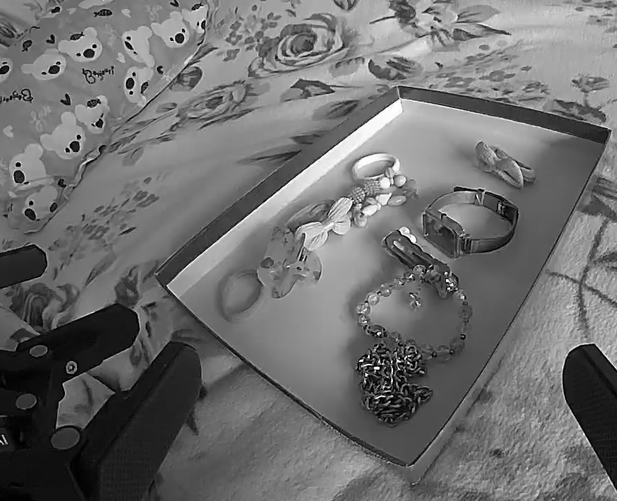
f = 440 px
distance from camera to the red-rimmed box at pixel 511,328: 187 millimeters
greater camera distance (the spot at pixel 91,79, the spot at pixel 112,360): The spot at pixel 91,79
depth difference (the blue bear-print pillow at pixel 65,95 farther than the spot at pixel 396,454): 384 millimeters
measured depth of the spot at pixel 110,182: 561 millimeters
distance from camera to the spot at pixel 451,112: 369 millimeters
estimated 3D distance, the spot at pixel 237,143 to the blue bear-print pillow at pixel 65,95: 332 millimeters
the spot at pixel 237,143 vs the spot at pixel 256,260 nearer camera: The spot at pixel 256,260
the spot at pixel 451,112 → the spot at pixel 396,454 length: 304 millimeters
